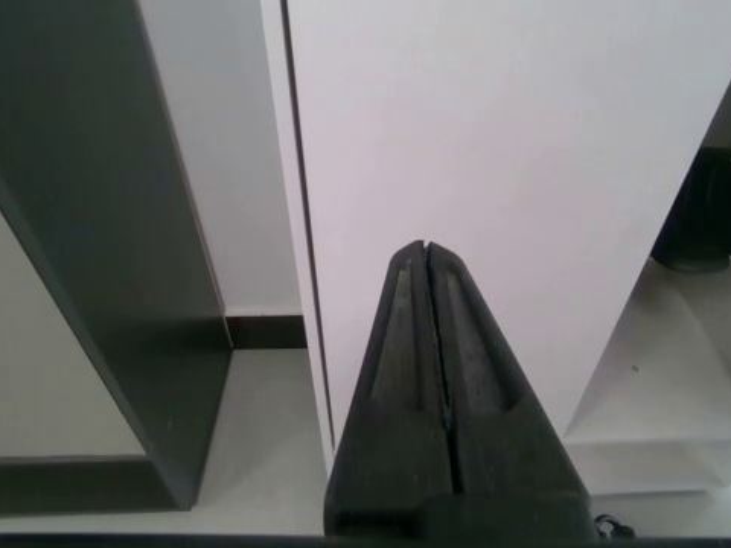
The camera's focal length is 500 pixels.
Q: What distance separates the surface at column 200, row 92 from the camera? I need it in centimeters. No need to be exact. Don't use digits.
A: fifty-five centimetres
Q: Need to know how much deeper the surface at column 261, row 291 is than the surface at column 707, row 60. I need it in centimeters. No need to be exact. Don't use digits.
A: fifty centimetres
Q: Find out if the surface at column 684, row 209 is farther than 30 centimetres from the camera
Yes or no?
A: yes
Q: Determine whether the surface at column 666, row 250 is positioned at a distance of less than 20 centimetres from the camera. Yes or no?
A: no
